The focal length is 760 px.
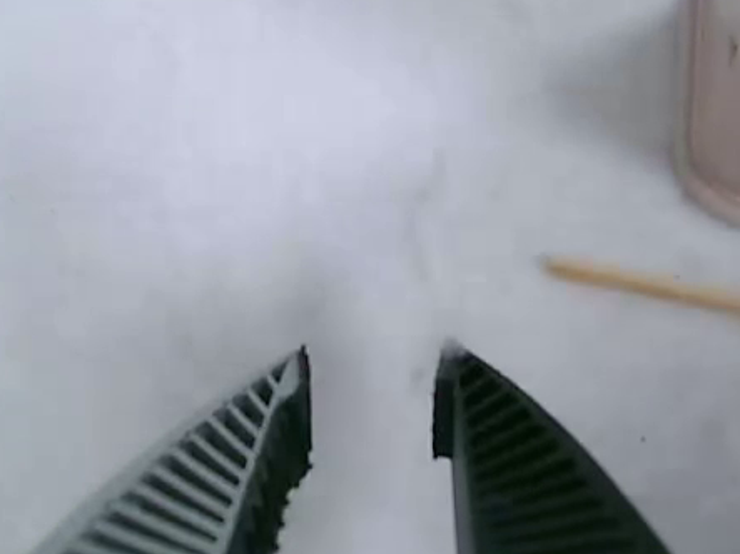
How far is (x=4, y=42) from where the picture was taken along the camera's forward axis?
20.4cm

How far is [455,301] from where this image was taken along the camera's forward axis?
177 millimetres

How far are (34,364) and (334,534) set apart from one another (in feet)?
0.276

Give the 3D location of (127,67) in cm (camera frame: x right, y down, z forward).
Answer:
(-6.5, -5.6, 19.8)

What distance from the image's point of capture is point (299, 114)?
19.0 cm

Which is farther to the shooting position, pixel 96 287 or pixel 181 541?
pixel 96 287

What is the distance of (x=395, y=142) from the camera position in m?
0.186

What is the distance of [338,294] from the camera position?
0.593 ft

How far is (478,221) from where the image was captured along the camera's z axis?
0.180m

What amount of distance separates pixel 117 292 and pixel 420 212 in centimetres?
7.7

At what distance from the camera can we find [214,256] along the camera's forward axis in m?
0.186

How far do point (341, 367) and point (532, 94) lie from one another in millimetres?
80

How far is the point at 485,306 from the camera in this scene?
17.6 cm

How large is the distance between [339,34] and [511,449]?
0.402 ft

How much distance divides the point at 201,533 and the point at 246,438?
0.071 feet

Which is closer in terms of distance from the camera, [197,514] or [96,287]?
[197,514]

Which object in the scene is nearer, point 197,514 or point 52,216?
point 197,514

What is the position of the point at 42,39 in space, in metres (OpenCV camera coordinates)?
(-0.091, -0.066, 0.203)

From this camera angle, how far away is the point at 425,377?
0.574 feet

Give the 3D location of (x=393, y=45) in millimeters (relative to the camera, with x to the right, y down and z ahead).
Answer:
(6, -59, 191)
